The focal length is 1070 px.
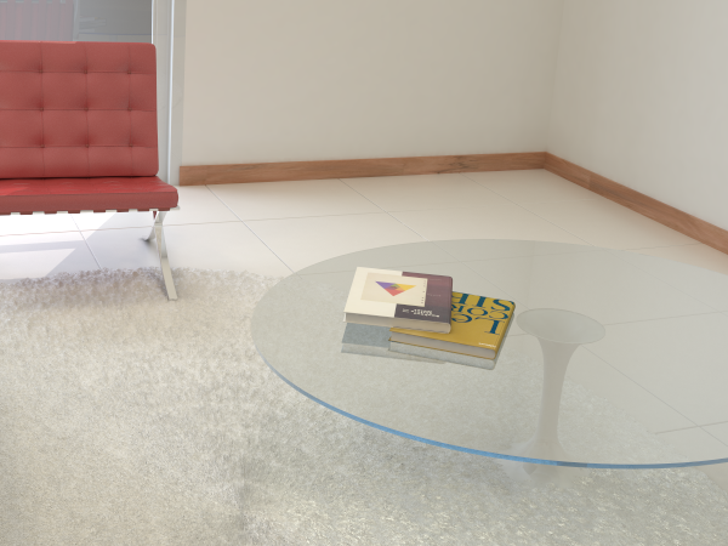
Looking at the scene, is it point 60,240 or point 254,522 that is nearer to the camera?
point 254,522

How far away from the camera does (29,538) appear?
2.40 m

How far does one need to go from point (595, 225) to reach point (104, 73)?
2.35 m

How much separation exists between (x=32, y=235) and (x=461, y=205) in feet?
6.57

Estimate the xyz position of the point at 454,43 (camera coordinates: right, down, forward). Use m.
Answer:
(0.46, -1.18, 5.45)

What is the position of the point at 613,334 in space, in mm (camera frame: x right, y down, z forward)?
(617, 149, 2716)

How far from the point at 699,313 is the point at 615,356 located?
1.41ft

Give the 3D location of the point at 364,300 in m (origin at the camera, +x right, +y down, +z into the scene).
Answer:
(0.00, 0.07, 2.66)

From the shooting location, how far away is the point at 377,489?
107 inches

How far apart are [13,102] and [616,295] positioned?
7.37ft

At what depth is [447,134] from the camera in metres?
5.62

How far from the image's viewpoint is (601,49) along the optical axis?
5392 millimetres

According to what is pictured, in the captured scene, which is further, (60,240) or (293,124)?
(293,124)

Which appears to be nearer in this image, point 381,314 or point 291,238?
point 381,314

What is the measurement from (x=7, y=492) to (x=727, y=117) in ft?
11.2

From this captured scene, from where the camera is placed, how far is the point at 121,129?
13.0 feet

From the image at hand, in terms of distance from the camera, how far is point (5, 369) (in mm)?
3139

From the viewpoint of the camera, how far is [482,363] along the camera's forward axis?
2493mm

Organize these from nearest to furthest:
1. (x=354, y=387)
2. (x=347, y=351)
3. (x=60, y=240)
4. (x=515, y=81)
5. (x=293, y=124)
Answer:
1. (x=354, y=387)
2. (x=347, y=351)
3. (x=60, y=240)
4. (x=293, y=124)
5. (x=515, y=81)

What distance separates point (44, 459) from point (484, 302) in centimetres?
118

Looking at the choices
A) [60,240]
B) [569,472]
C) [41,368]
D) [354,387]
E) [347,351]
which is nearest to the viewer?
[354,387]

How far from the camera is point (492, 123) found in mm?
5709

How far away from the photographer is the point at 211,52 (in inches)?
195
